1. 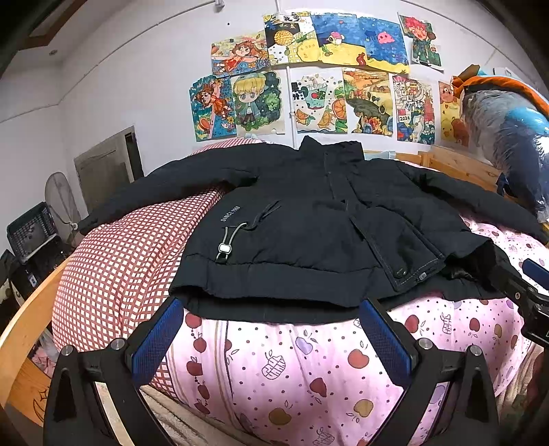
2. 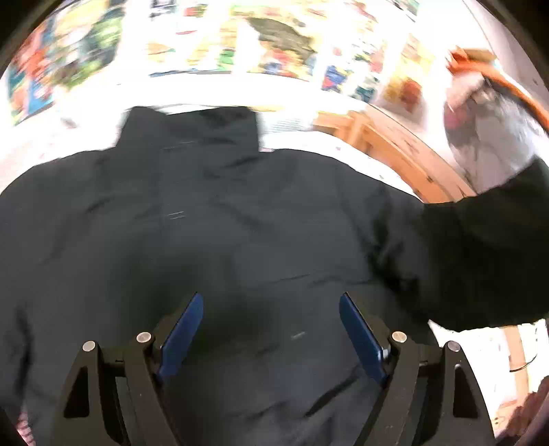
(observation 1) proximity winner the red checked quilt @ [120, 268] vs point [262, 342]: Point [262, 342].
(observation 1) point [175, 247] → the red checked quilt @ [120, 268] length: 0.087 m.
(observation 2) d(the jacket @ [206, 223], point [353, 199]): 0.195 m.
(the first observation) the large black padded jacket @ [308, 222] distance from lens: 0.247 m.
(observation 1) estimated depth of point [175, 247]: 0.278 m.
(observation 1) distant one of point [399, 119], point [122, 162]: Point [122, 162].
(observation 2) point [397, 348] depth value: 0.061 m.
